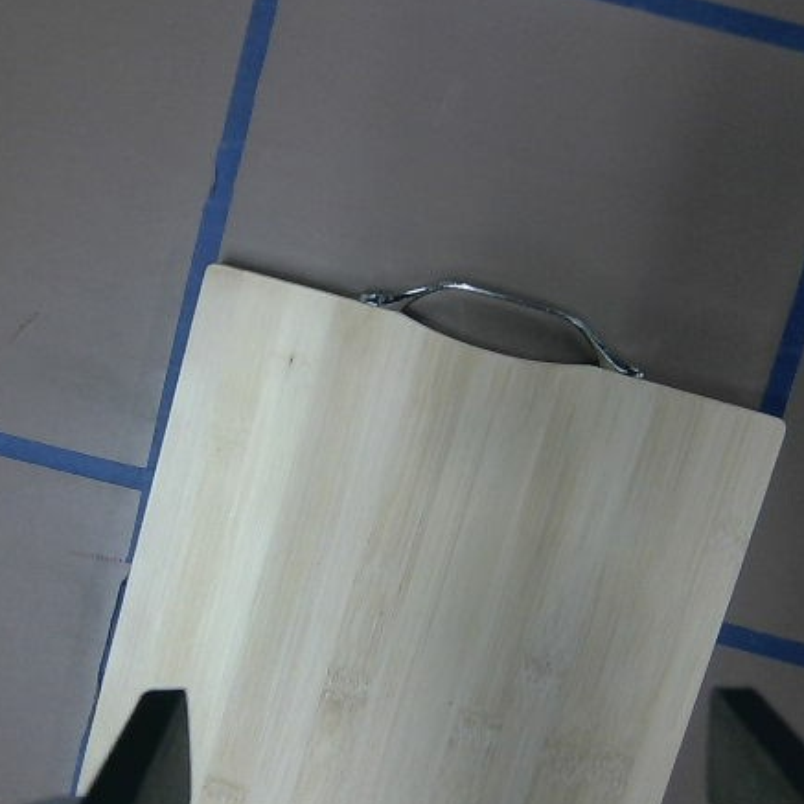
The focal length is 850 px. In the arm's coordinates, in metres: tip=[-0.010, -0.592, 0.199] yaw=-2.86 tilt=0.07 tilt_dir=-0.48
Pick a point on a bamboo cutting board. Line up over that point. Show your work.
Bamboo cutting board: pixel (462, 569)
Where the gripper would land: (431, 516)
Offset right in the image ≈ 0.014 m
Offset up in the image ≈ -0.022 m
Image right, in the arm's axes = (cos(yaw), sin(yaw)) = (cos(-2.86), sin(-2.86)) = (-0.961, -0.278)
Image up, in the arm's axes = (-sin(yaw), cos(yaw)) = (0.278, -0.961)
Move = offset right · image right + offset up · image up = 0.014 · (-0.961, -0.278) + (-0.022) · (0.278, -0.961) = (-0.020, 0.017) m
Target = tip + move = (-0.010, -0.592) + (-0.020, 0.017) = (-0.030, -0.575) m
Distance to move = √((-0.020)² + 0.017²) = 0.026 m
Lined up before the move (within 0.02 m)? 0.026 ≥ 0.02, so no
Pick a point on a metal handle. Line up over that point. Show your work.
Metal handle: pixel (532, 304)
Where the gripper would land: (431, 516)
Offset right in the image ≈ 0.042 m
Offset up in the image ≈ 0.086 m
Image right, in the arm's axes = (cos(yaw), sin(yaw)) = (cos(-2.86), sin(-2.86)) = (-0.961, -0.278)
Image up, in the arm's axes = (-sin(yaw), cos(yaw)) = (0.278, -0.961)
Move = offset right · image right + offset up · image up = 0.042 · (-0.961, -0.278) + 0.086 · (0.278, -0.961) = (-0.016, -0.094) m
Target = tip + move = (-0.010, -0.592) + (-0.016, -0.094) = (-0.026, -0.686) m
Distance to move = √((-0.016)² + (-0.094)²) = 0.095 m
Lined up before the move (within 0.02 m)? 0.095 ≥ 0.02, so no
